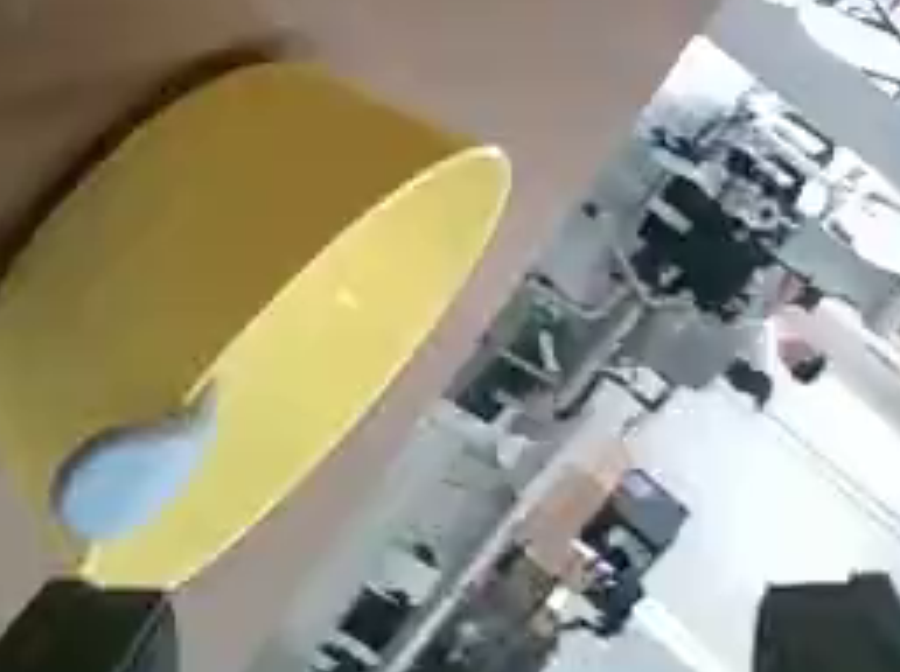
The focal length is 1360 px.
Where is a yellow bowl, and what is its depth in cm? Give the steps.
Position in the image: (267, 246)
Endpoints: (26, 496), (407, 115)
Size in the image = sqrt((407 - 26)^2 + (496 - 115)^2) = 539 px
True size ≈ 9.6 cm
Depth = focal length * true size / size in the image = 1360 * 9.6 / 539 = 24.2 cm
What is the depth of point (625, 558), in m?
2.655
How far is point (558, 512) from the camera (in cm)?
266.3
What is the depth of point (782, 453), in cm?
678.7
